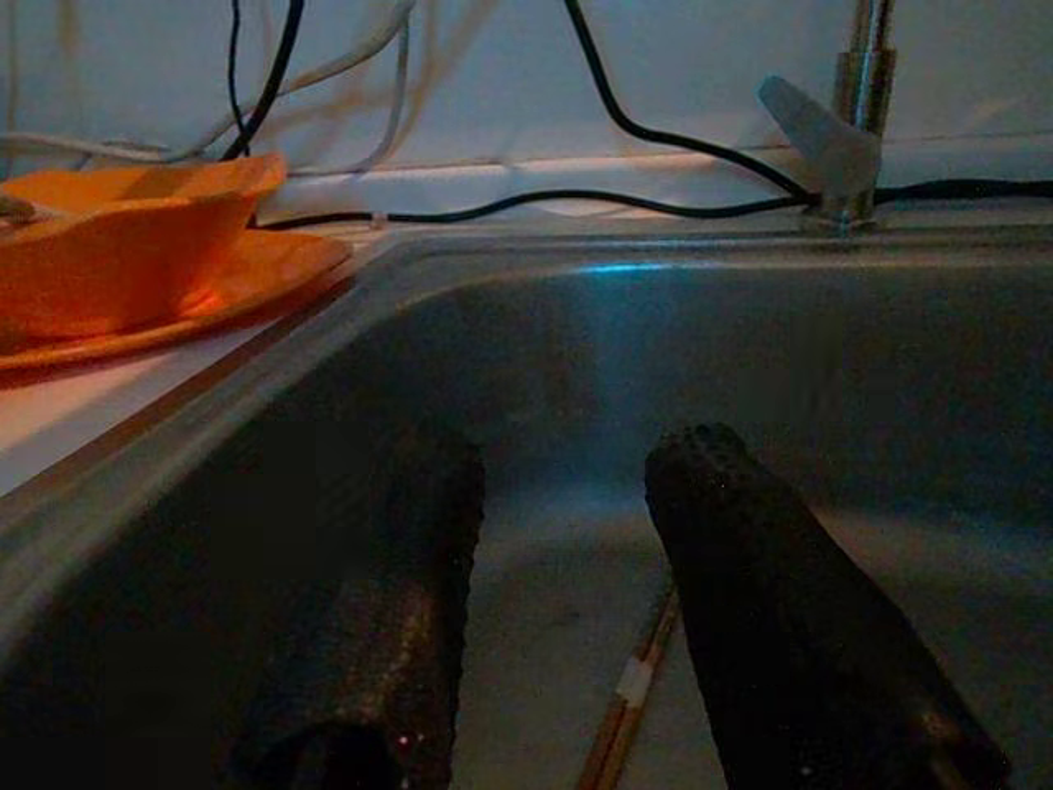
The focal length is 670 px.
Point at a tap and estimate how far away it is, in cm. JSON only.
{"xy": [839, 140], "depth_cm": 30.7}
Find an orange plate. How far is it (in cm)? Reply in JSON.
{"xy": [269, 264], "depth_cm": 35.7}
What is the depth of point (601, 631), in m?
0.335
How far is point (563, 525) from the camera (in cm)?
38.3
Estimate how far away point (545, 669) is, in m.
0.319
